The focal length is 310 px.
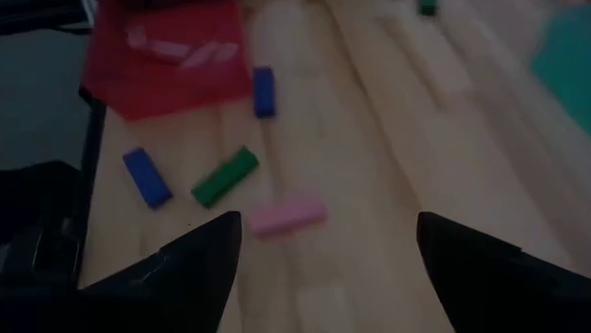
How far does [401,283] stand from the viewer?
0.273m

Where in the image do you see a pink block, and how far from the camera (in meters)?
(287, 215), 0.300 meters

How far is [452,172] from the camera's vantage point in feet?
1.069

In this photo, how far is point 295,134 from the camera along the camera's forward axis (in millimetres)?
370

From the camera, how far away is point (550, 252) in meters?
0.276

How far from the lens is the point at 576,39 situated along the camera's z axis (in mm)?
331

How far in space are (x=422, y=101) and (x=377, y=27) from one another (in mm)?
154

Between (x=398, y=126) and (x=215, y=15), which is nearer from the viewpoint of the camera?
(x=398, y=126)

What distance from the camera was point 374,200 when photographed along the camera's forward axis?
316mm

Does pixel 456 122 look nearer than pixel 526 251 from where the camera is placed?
No

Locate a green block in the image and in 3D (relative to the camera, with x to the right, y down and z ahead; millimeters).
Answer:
(223,175), at (-74, 10, 328)

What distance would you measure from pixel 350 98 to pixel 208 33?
9.62 inches

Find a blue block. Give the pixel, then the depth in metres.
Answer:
(146,175), 0.337 metres

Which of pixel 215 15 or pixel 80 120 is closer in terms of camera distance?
pixel 80 120

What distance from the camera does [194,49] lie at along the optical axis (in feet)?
1.472

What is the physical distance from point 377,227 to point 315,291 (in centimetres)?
8.5

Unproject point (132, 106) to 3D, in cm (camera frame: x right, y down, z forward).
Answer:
(-20.0, -7.3, 38.7)

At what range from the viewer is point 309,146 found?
1.175ft

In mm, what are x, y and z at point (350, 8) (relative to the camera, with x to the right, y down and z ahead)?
(87, -249, 492)

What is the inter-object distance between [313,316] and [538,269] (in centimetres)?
22.8
